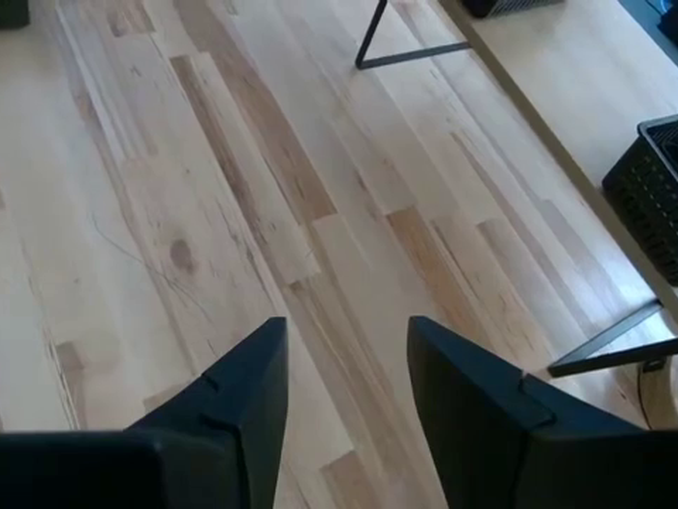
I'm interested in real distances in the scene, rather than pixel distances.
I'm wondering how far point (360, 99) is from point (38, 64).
33.3cm
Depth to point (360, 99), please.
52.7cm
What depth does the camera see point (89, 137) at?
40.7cm
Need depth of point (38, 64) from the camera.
42.4cm
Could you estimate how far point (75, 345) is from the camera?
33.2cm
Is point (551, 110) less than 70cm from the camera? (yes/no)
yes
